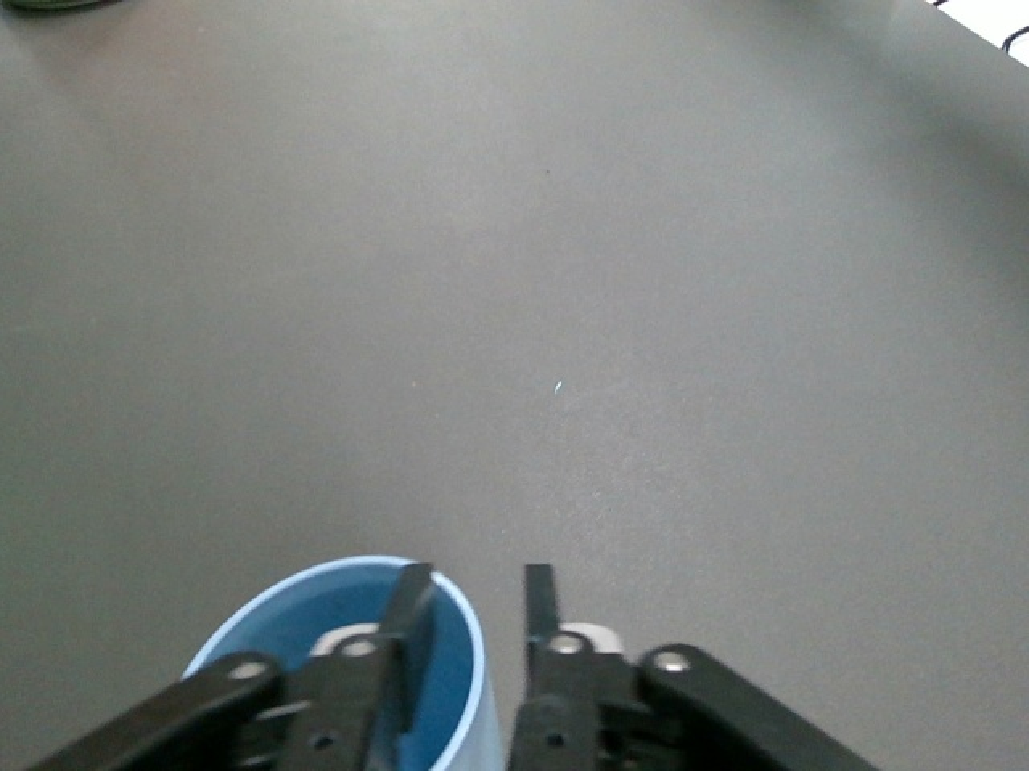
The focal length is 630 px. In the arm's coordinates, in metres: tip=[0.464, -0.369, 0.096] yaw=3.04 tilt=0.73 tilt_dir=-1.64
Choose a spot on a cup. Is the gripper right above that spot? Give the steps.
Cup: at (362, 593)
Where the gripper would land: (480, 627)
Offset right in the picture ≈ -0.031 m
Offset up in the picture ≈ 0.007 m
Picture right, in the arm's axes = (cos(yaw), sin(yaw)) = (cos(3.04), sin(3.04)) = (-0.995, 0.101)
Picture up, in the arm's axes = (-sin(yaw), cos(yaw)) = (-0.101, -0.995)
Move = offset right × picture right + offset up × picture up = -0.031 × (-0.995, 0.101) + 0.007 × (-0.101, -0.995) = (0.030, -0.010) m
Target = tip + move = (0.464, -0.369) + (0.030, -0.010) = (0.494, -0.379) m
Distance to move = √(0.030² + (-0.010)²) = 0.032 m
Lined up (within 0.02 m)? 0.032 ≥ 0.02, so no
